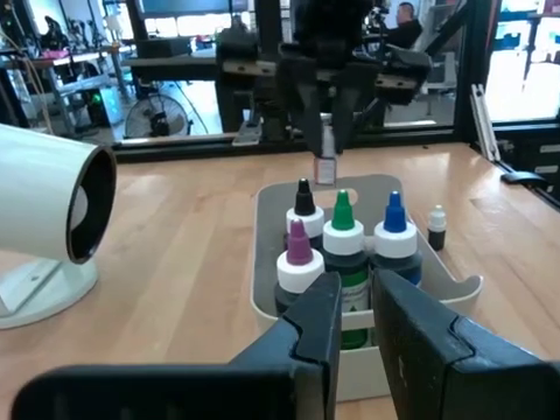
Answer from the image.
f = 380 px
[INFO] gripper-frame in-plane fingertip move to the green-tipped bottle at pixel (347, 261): Right by 1 cm; down by 5 cm.
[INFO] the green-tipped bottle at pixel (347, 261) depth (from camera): 24 cm.
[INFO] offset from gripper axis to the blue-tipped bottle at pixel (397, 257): Right by 4 cm; down by 5 cm.
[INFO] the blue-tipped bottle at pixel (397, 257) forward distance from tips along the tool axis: 12 cm.
